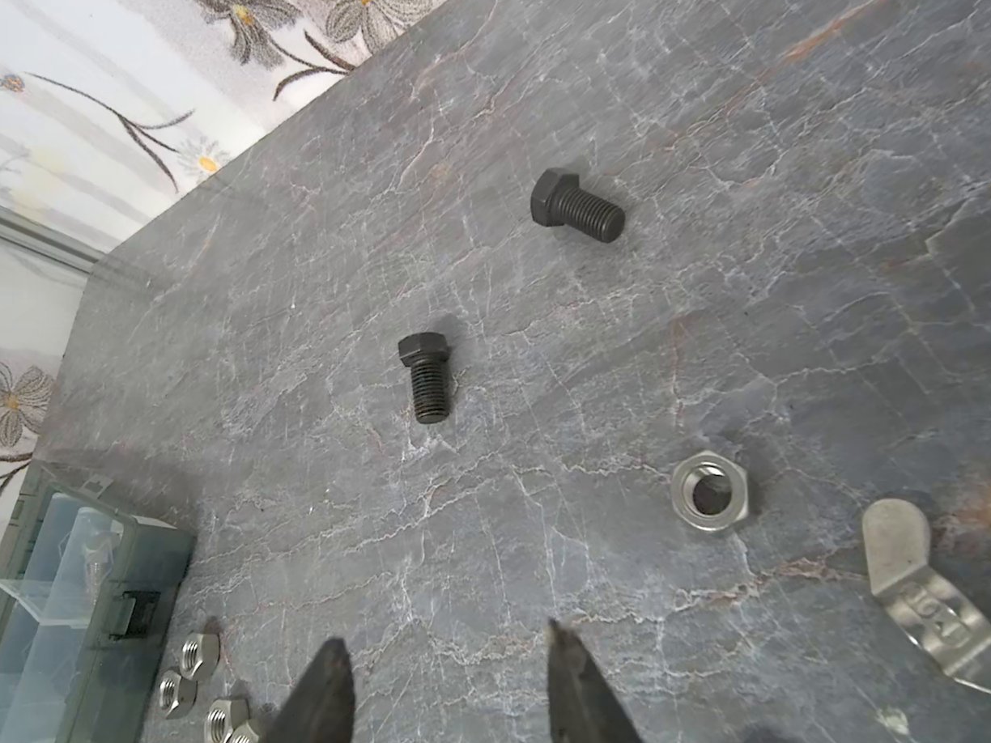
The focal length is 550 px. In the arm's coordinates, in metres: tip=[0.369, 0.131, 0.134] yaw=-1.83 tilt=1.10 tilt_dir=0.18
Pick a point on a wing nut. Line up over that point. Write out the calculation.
Wing nut: pixel (962, 629)
Going straight down, the gripper lands at: (684, 658)
Error right in the image: about 0.072 m
Error up in the image: about 0.006 m
Image right, in the arm's axes = (cos(yaw), sin(yaw)) = (cos(-1.83), sin(-1.83)) = (-0.256, -0.967)
Image up, in the arm's axes = (-sin(yaw), cos(yaw)) = (0.967, -0.256)
Move = error right * image right + error up * image up = 0.072 * (-0.256, -0.967) + 0.006 * (0.967, -0.256) = (-0.013, -0.071) m
Target = tip + move = (0.369, 0.131) + (-0.013, -0.071) = (0.356, 0.060) m
Distance to move = sqrt((-0.013)^2 + (-0.071)^2) = 0.072 m
Lined up before moving (within 0.02 m)? 0.072 >= 0.02, so no
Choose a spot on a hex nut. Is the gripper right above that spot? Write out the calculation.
Hex nut: pixel (708, 491)
Going straight down, the gripper lands at: (684, 658)
Error right in the image: about 0.019 m
Error up in the image: about 0.048 m
Image right, in the arm's axes = (cos(yaw), sin(yaw)) = (cos(-1.83), sin(-1.83)) = (-0.256, -0.967)
Image up, in the arm's axes = (-sin(yaw), cos(yaw)) = (0.967, -0.256)
Move = error right * image right + error up * image up = 0.019 * (-0.256, -0.967) + 0.048 * (0.967, -0.256) = (0.042, -0.031) m
Target = tip + move = (0.369, 0.131) + (0.042, -0.031) = (0.411, 0.100) m
Distance to move = sqrt(0.042^2 + (-0.031)^2) = 0.052 m
Lined up (within 0.02 m)? 0.052 >= 0.02, so no
